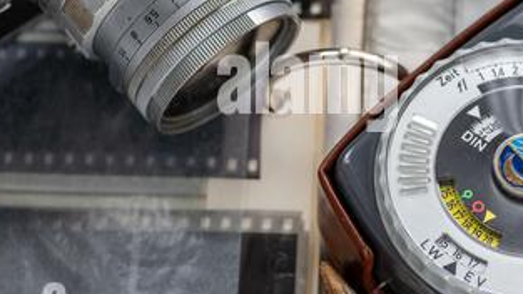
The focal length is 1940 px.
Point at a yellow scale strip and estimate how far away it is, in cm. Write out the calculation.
Pixel: (468, 217)
Endpoints: (441, 186), (497, 246)
Apparent size = sqrt((497 - 441)**2 + (246 - 186)**2) = 82 px
Real size ~ 1.4 cm
Distance from the camera = focal length * real size / apparent size = 1940 * 1.4 / 82 = 33.1 cm
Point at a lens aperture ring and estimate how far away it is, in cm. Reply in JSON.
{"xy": [201, 35], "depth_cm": 34.3}
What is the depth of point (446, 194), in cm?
33.1
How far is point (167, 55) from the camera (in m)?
0.344
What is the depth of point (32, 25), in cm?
38.4
